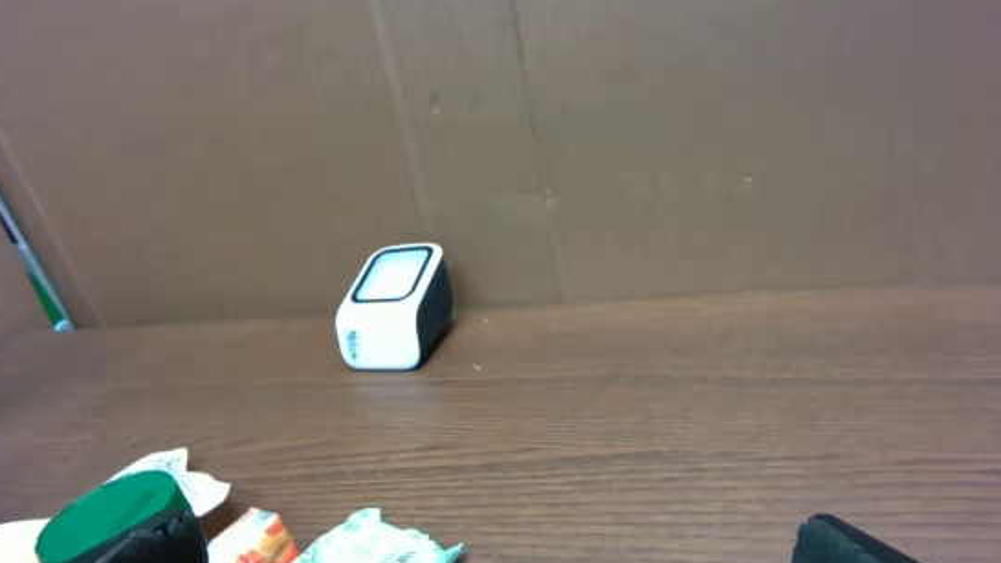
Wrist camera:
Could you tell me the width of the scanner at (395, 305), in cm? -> ~11.6 centimetres
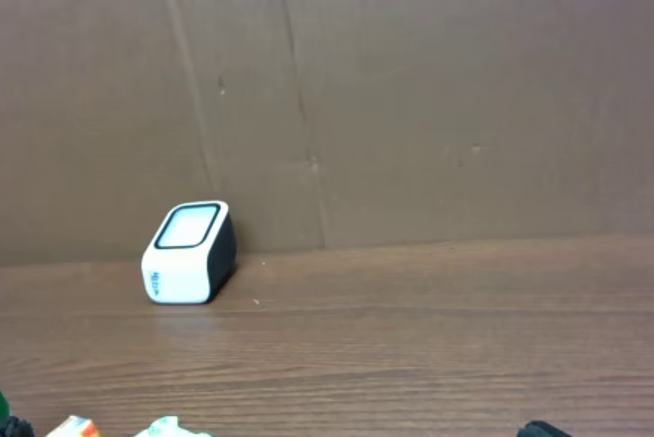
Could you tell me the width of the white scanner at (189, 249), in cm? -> ~11.3 centimetres
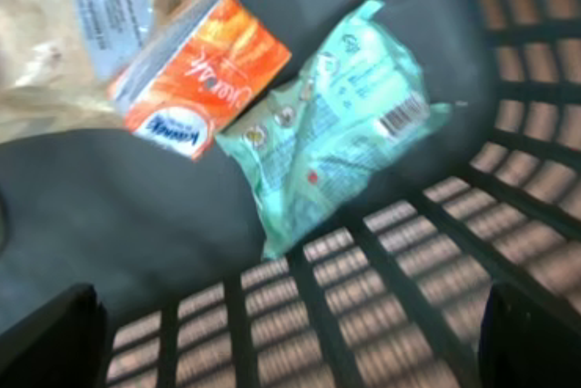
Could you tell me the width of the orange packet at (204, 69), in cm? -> ~5.2 centimetres
